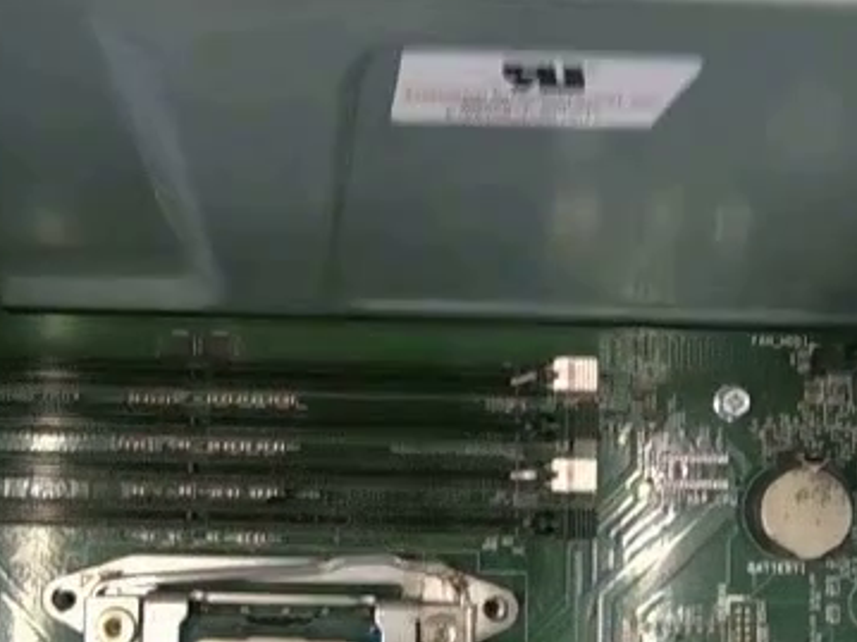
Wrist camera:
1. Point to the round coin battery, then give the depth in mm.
(798, 509), 202 mm
